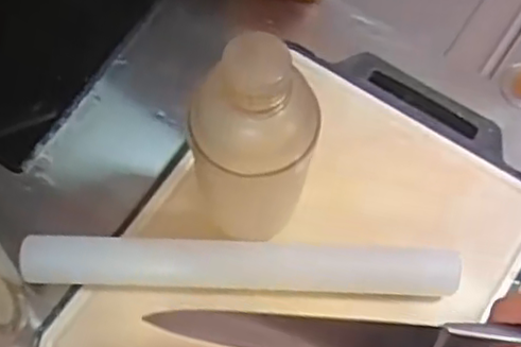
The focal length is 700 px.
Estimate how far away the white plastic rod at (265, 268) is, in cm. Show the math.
Opposite edges: (19, 259), (461, 273)
Actual size ≈ 35.7 cm
Size in pixels = sqrt((461 - 19)^2 + (273 - 259)^2) = 442 px
Distance = focal length * actual size / size in pixels = 700 * 35.7 / 442 = 56.5 cm
